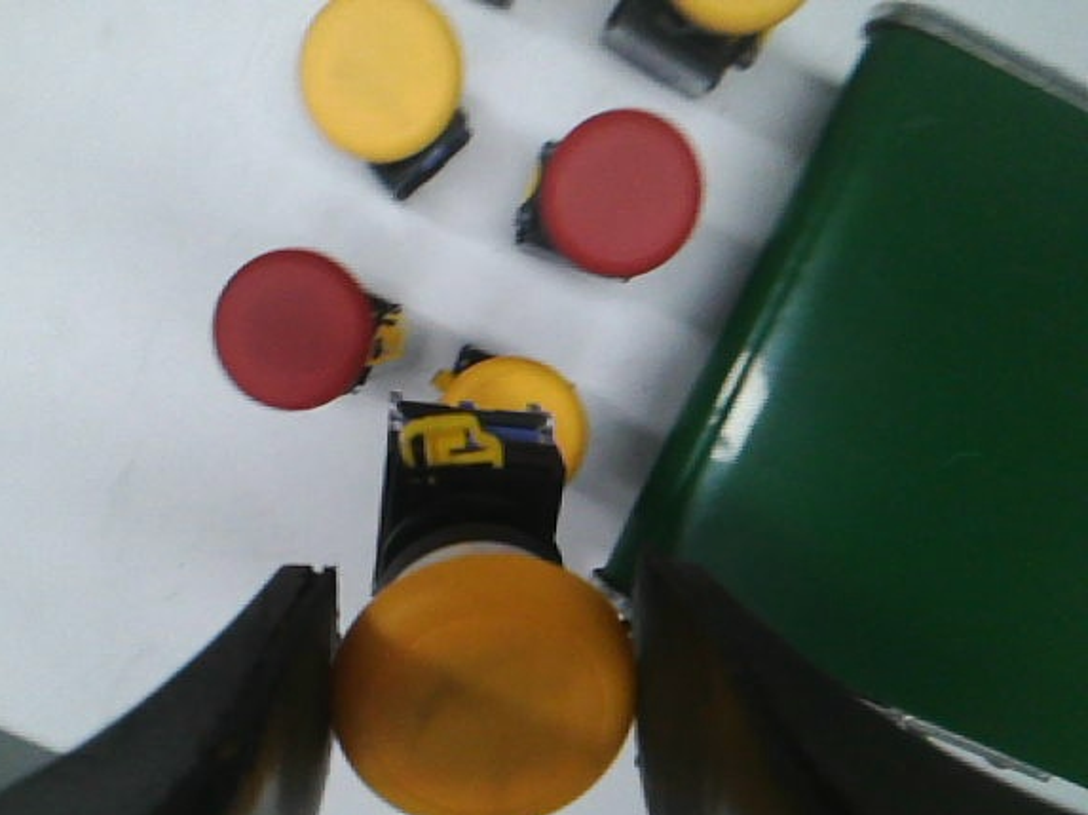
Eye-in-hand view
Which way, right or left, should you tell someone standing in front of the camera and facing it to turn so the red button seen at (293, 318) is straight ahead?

right

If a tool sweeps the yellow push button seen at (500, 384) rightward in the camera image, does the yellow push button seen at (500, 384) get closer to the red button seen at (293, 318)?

no

